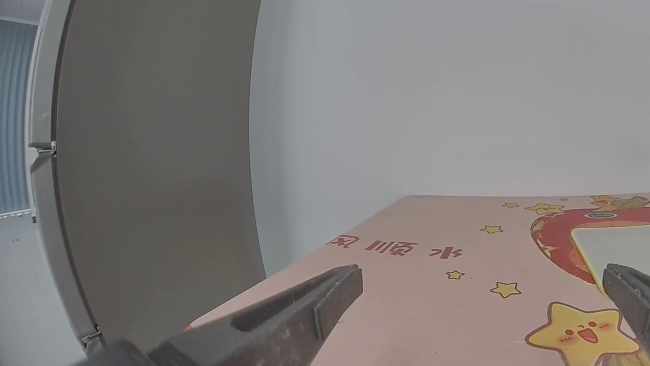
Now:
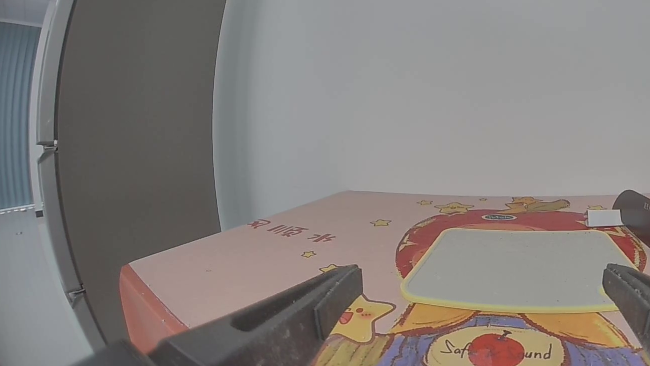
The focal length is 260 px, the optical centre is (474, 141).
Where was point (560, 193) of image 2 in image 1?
[630, 191]
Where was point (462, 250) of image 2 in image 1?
[609, 248]
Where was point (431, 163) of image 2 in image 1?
[508, 164]
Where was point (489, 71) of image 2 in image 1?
[565, 71]
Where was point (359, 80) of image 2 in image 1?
[424, 77]
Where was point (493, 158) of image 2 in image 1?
[570, 158]
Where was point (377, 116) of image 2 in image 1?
[447, 115]
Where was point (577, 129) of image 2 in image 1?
[646, 129]
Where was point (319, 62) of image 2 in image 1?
[374, 56]
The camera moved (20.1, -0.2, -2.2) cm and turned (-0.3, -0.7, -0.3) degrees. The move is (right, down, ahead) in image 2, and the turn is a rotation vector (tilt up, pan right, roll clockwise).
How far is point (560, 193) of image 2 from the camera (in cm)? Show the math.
Match in image 1: (630, 191)
Lens distortion: too large to triangulate
Depth ≈ 62.5 cm
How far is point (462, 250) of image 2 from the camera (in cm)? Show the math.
Match in image 1: (609, 248)
Lens distortion: too large to triangulate
Depth ≈ 33.1 cm
